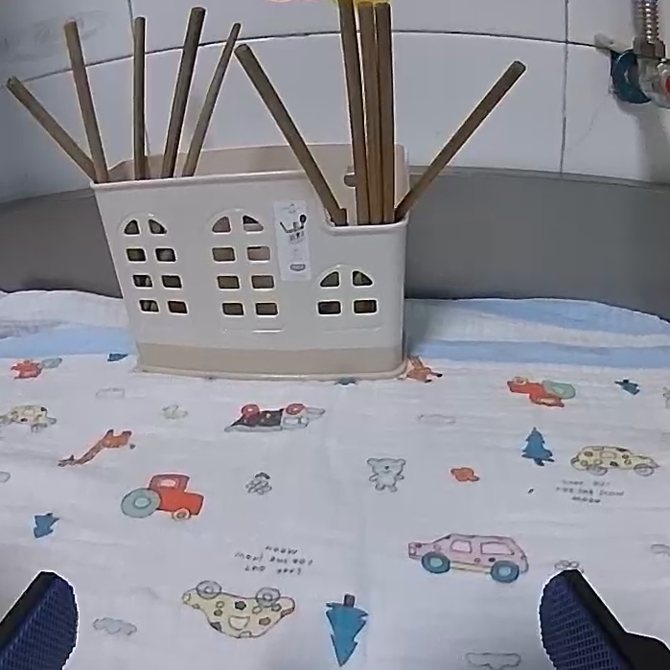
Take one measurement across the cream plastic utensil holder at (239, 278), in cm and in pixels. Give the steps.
Physical size ≈ 15.6 cm
Edge pixels: (250, 148), (250, 377)
Apparent size = 377 − 148 = 229 px
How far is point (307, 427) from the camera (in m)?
0.35
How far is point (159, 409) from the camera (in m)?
0.38
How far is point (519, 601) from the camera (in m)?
0.24
